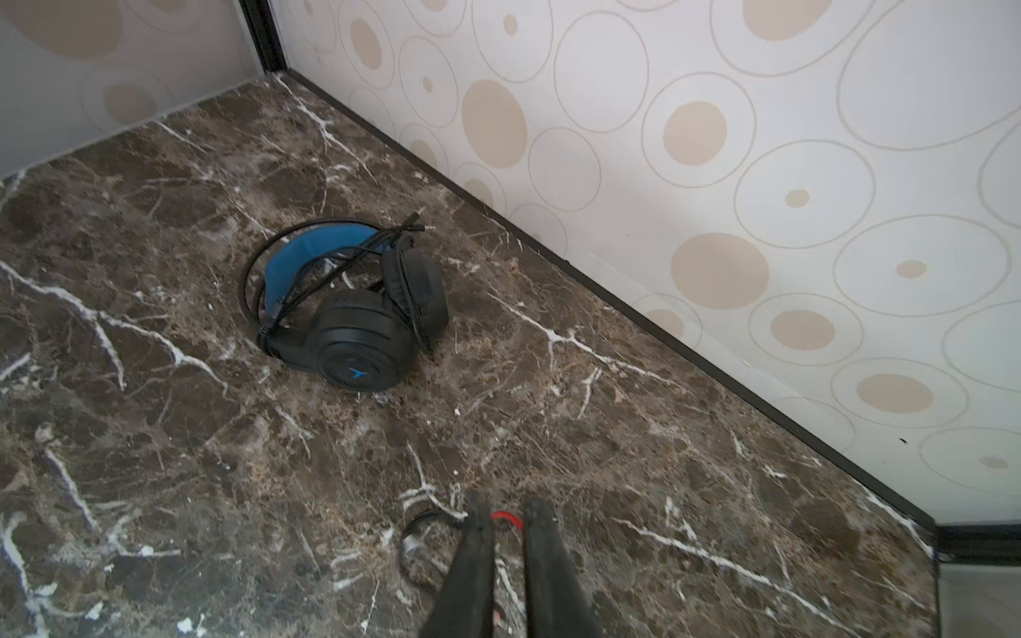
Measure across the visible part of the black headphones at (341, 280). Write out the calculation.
True size ≈ 18.9 cm
Edge pixels: (338, 218), (348, 390)
Apparent size = √((348 - 338)² + (390 - 218)²) = 172 px
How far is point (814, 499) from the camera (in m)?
0.419
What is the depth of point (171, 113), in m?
0.502
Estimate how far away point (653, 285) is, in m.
0.492
